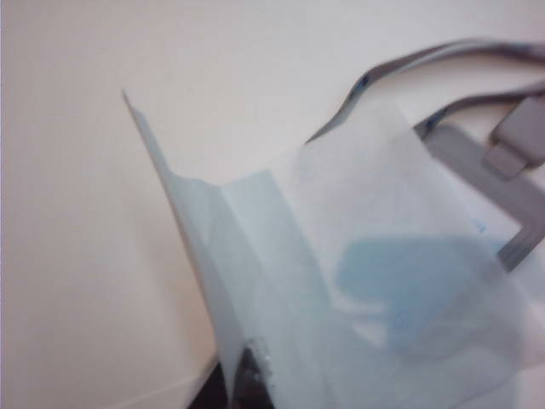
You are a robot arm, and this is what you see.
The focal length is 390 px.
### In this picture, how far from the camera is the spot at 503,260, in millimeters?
The camera is 171 mm from the spot at 503,260.

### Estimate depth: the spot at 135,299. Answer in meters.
Approximately 0.208 m.

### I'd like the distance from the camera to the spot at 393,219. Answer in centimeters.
18.3 cm from the camera.

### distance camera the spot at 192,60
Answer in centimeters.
Looks like 23.2 cm.

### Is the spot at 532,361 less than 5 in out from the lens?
No.

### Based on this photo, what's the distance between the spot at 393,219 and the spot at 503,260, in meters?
Straight line: 0.049 m.

